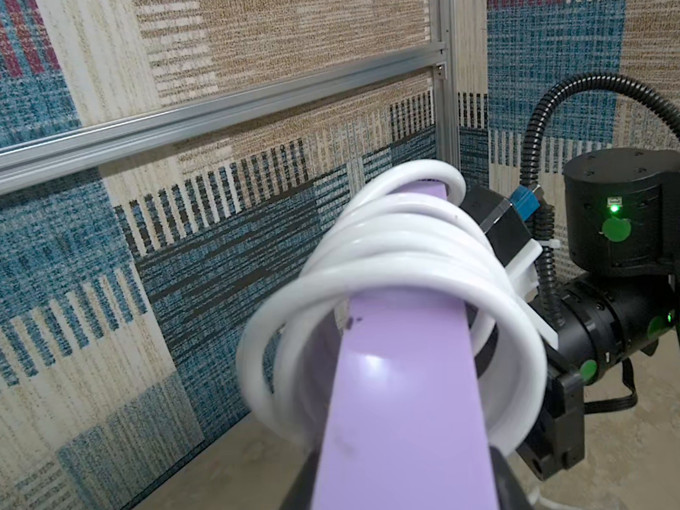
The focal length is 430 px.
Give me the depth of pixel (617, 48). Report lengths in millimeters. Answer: ~536 millimeters
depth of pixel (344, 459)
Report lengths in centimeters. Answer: ~8.0 centimeters
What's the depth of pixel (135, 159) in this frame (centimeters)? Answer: ~46.8 centimeters
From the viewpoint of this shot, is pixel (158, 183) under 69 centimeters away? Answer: yes
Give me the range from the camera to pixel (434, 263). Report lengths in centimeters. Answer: ~10.8 centimeters
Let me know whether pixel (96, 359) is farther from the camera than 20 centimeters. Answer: yes
